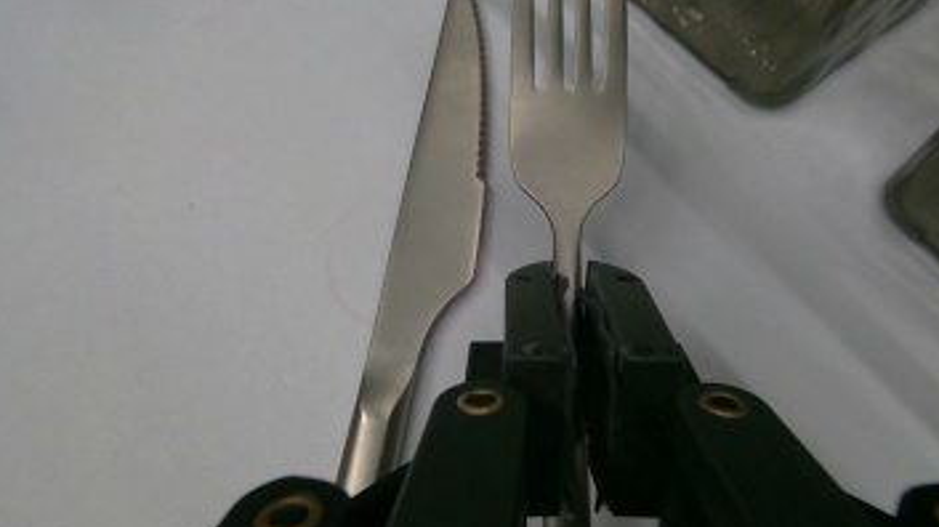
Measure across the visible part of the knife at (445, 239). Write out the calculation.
Actual span ≈ 2.1 cm
Edge pixels: (394, 228), (477, 247)
Apparent span = √((477 − 394)² + (247 − 228)²) = 85 px
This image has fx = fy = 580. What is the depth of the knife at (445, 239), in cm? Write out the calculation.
Depth = focal length × actual span / apparent span = 580 × 2.1 / 85 = 14.3 cm
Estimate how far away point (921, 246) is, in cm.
13.1
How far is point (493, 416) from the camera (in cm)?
6.7
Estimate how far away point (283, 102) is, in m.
0.160
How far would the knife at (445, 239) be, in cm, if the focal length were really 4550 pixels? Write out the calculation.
Depth = focal length × actual span / apparent span = 4550 × 2.1 / 85 = 112.4 cm
